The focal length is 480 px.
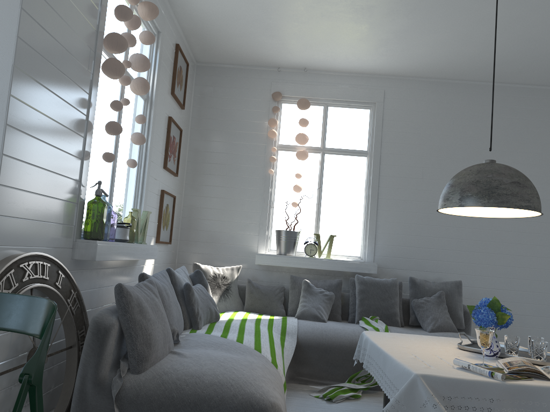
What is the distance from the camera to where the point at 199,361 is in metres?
2.86

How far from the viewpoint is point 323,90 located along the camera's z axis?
6.26m

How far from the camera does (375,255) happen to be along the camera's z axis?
6071 mm

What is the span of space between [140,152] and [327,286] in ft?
8.57

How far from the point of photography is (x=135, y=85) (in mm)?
3864

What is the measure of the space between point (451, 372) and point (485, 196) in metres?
0.99

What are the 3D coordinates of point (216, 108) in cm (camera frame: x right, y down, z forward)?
(-78, -141, 629)

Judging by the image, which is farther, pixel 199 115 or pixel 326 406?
pixel 199 115

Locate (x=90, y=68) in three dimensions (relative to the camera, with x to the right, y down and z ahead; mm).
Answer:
(-1236, -981, 3190)

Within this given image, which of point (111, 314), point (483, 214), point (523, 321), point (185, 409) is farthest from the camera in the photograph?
point (523, 321)

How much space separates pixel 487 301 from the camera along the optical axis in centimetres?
292

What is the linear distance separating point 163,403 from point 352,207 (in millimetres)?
4183

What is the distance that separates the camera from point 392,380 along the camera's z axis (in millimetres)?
2605

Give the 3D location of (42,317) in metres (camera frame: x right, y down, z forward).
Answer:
(-0.89, 0.39, 1.82)

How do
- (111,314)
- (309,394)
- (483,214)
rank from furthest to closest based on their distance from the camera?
(309,394) → (483,214) → (111,314)

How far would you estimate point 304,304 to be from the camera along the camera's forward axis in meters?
5.28

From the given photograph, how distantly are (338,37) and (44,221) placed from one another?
381 centimetres

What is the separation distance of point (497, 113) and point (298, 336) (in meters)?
3.95

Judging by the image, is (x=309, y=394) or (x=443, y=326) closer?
(x=309, y=394)

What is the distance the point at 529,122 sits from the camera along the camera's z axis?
243 inches

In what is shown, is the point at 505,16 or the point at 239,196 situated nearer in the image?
the point at 505,16

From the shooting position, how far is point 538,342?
282cm

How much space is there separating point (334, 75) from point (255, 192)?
1870mm
